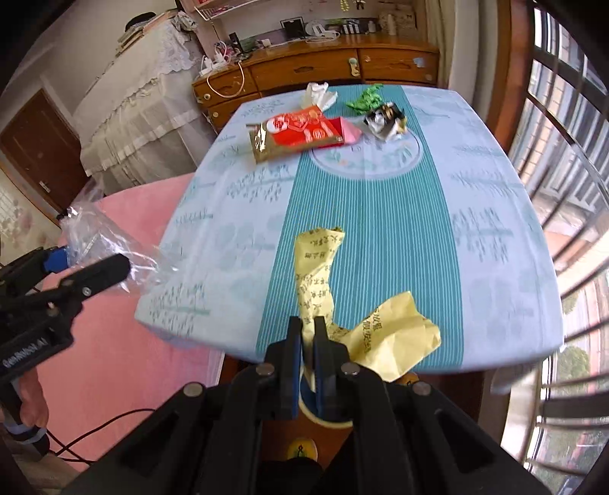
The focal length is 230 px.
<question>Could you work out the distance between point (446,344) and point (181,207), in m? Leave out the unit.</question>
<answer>0.479</answer>
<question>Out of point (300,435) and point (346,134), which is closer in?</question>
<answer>point (346,134)</answer>
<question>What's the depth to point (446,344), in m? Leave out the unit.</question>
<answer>0.202</answer>
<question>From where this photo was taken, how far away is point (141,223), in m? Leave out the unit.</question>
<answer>0.636</answer>
